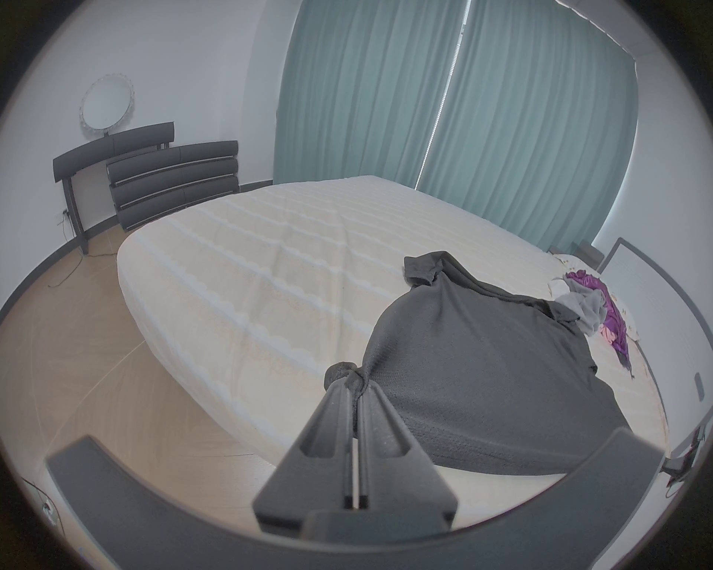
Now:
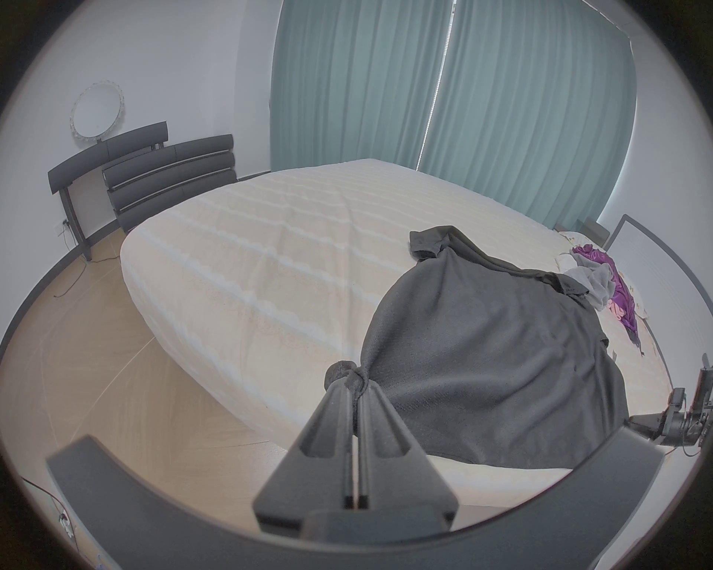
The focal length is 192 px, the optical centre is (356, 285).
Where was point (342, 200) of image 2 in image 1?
[340, 220]
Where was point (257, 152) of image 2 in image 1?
[261, 160]
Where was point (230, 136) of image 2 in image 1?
[235, 142]
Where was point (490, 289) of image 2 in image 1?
[479, 319]
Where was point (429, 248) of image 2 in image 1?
[423, 275]
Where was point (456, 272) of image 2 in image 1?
[449, 298]
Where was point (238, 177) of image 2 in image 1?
[240, 184]
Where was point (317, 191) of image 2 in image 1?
[316, 209]
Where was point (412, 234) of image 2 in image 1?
[407, 259]
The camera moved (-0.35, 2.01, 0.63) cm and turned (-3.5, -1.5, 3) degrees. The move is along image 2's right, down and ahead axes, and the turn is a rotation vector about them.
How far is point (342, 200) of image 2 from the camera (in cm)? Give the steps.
Same point in image 1: (340, 220)
Lens distortion: small
Corrected for the turn = (340, 220) rotated by (3.5, 1.5, -3) degrees = (341, 208)
Disparity in y = 208 − 200 = 8 px, too small to triangulate
Depth by eye ≈ 45.2 cm
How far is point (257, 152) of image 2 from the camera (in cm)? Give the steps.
Same point in image 1: (261, 160)
Lens distortion: too large to triangulate
Depth by eye ≈ 170.5 cm
